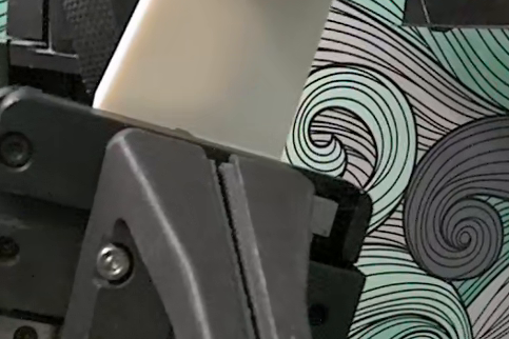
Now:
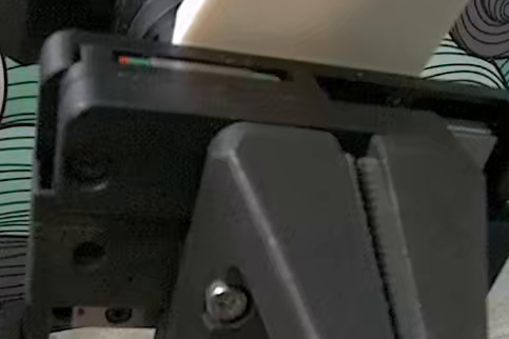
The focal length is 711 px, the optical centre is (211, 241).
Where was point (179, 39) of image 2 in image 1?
moved
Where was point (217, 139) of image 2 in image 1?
moved
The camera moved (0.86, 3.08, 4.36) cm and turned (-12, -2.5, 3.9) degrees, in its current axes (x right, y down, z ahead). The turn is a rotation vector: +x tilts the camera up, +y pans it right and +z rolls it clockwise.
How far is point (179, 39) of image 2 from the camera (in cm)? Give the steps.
Same point in image 1: it moved, so can't triangulate
Estimated depth ≈ 12.3 cm
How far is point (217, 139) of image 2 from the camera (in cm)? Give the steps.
Same point in image 1: it moved, so can't triangulate
Estimated depth ≈ 11.2 cm
